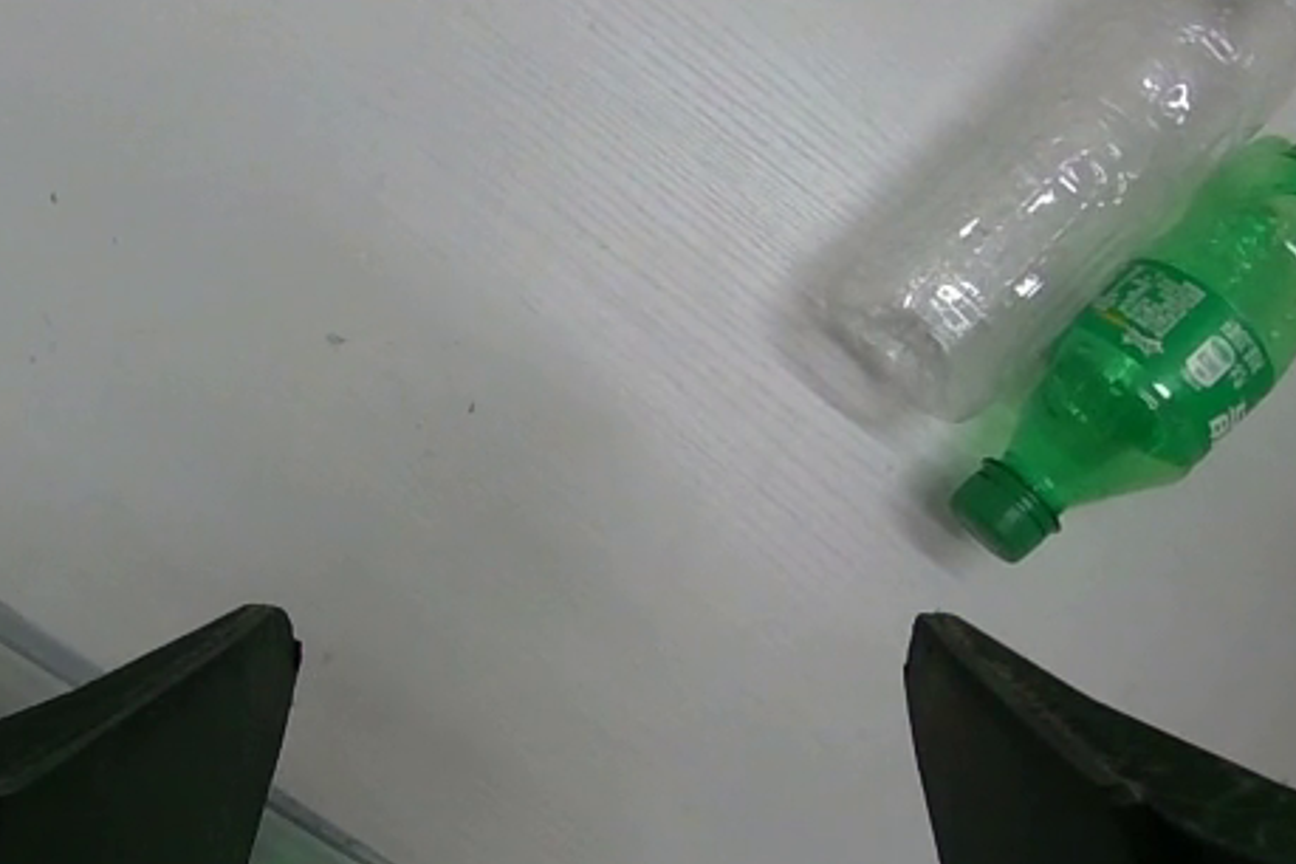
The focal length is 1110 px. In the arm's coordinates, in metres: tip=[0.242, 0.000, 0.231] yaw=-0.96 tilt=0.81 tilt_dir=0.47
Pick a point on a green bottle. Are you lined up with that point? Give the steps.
Green bottle: at (1280, 252)
Where the gripper would land if lowered vertically: (528, 502)
Offset right in the image ≈ 0.223 m
Offset up in the image ≈ 0.077 m
Image right, in the arm's axes = (cos(yaw), sin(yaw)) = (cos(-0.96), sin(-0.96)) = (0.574, -0.819)
Image up, in the arm's axes = (-sin(yaw), cos(yaw)) = (0.819, 0.574)
Move = offset right · image right + offset up · image up = 0.223 · (0.574, -0.819) + 0.077 · (0.819, 0.574) = (0.191, -0.138) m
Goal = tip + move = (0.242, 0.000) + (0.191, -0.138) = (0.433, -0.138) m
Distance to move = √(0.191² + (-0.138)²) = 0.236 m
Lined up (within 0.02 m)? 0.236 ≥ 0.02, so no
